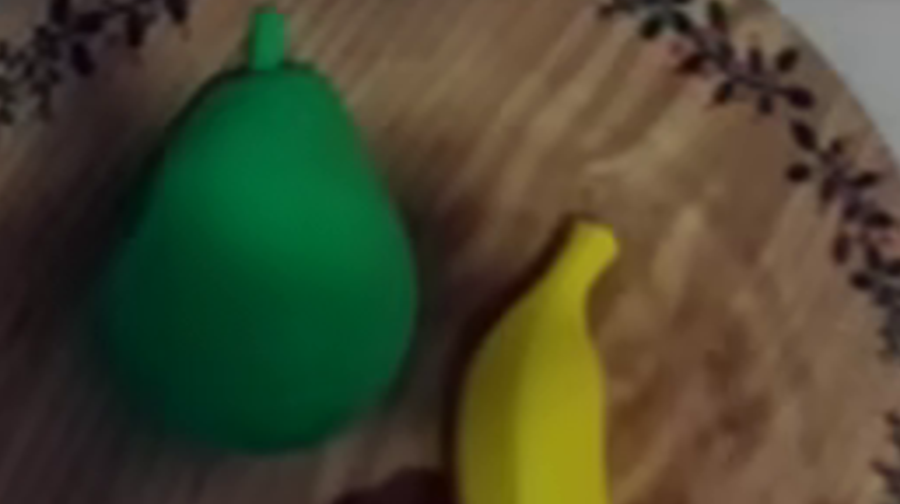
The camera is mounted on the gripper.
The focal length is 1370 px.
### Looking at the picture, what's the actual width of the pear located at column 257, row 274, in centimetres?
5.7 centimetres

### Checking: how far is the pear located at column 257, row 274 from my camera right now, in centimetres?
24.6 centimetres

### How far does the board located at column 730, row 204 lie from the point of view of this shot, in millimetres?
316 millimetres

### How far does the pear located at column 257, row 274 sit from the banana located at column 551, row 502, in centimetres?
8.6 centimetres

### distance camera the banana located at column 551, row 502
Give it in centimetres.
28.3 centimetres

